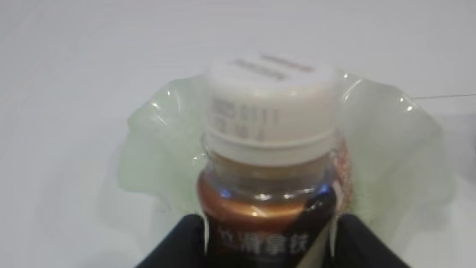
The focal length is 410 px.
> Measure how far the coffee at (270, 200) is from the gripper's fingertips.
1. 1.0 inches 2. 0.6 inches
1
